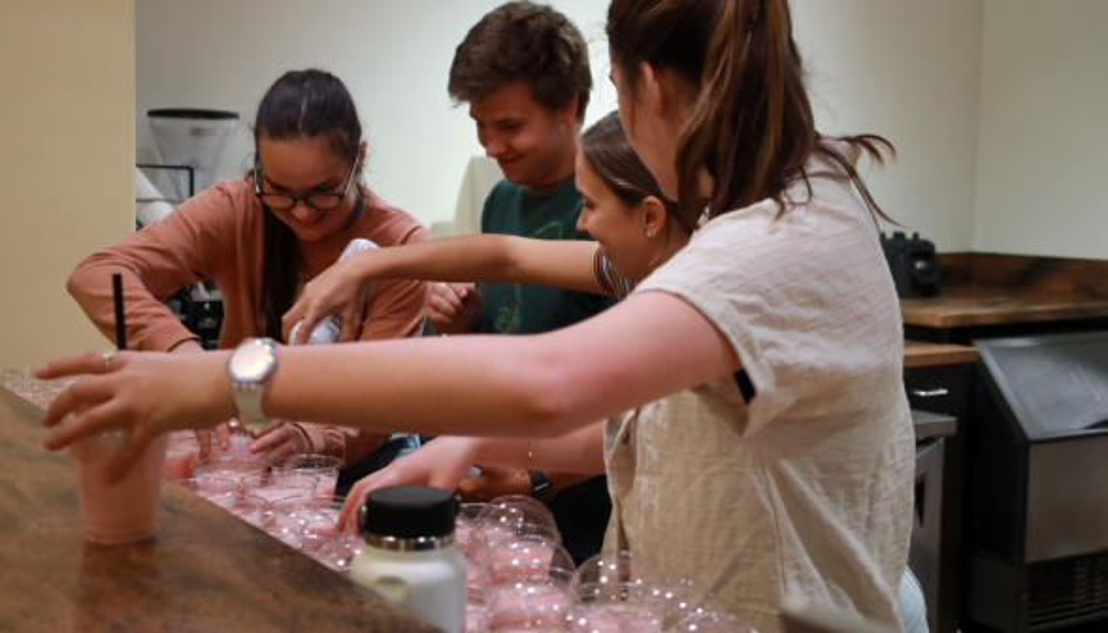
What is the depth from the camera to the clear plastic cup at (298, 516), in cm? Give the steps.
Edges: (262, 517), (337, 516)
True span parallel to the image plane ≈ 8.5 cm
Span in the image = √((337 - 262)² + (517 - 516)²) = 75 px
Focal length ≈ 980 px
Distance from the camera = focal length · true span / span in the image = 980 · 8.5 / 75 = 111.1 cm
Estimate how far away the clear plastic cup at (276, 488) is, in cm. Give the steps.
Edges: (243, 486), (319, 478)
True span parallel to the image plane ≈ 9.9 cm
Span in the image = √((319 - 243)² + (486 - 478)²) = 76 px
Distance from the camera = focal length · true span / span in the image = 980 · 9.9 / 76 = 127.7 cm
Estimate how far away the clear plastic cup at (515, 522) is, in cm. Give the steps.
Edges: (472, 533), (557, 528)
True span parallel to the image plane ≈ 9.6 cm
Span in the image = √((557 - 472)² + (533 - 528)²) = 85 px
Distance from the camera = focal length · true span / span in the image = 980 · 9.6 / 85 = 110.7 cm
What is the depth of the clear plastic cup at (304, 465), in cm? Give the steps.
Edges: (270, 464), (337, 480)
True span parallel to the image plane ≈ 9.5 cm
Span in the image = √((337 - 270)² + (480 - 464)²) = 69 px
Distance from the camera = focal length · true span / span in the image = 980 · 9.5 / 69 = 134.9 cm
